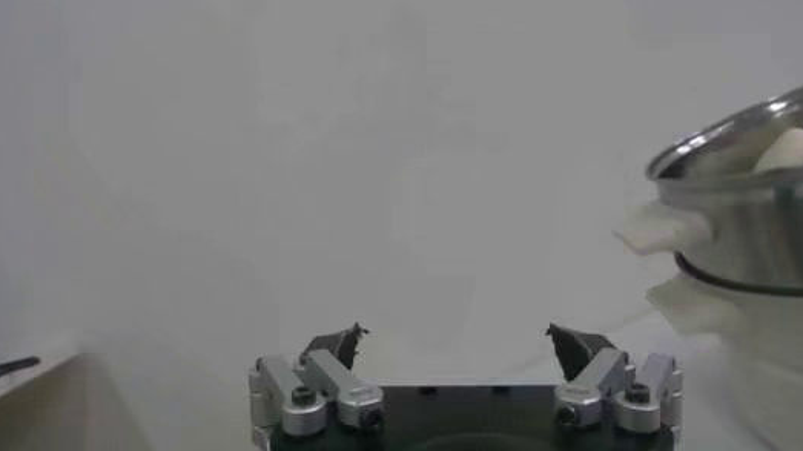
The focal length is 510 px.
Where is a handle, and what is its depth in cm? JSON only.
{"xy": [664, 229], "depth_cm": 31.9}
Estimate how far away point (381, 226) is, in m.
0.623
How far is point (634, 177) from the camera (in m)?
0.616
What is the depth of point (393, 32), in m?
0.583
